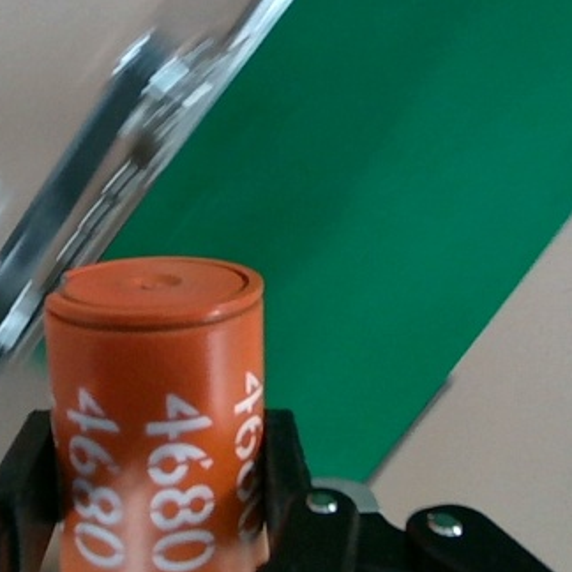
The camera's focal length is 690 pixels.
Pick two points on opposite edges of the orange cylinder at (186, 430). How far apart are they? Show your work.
Physical span ≈ 4.1 cm
Edge pixels: (55, 432), (262, 429)
Span in the image = sqrt((262 - 55)^2 + (432 - 429)^2) = 207 px
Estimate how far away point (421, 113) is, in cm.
24.3
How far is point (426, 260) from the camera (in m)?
0.259
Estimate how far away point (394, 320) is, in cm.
26.3
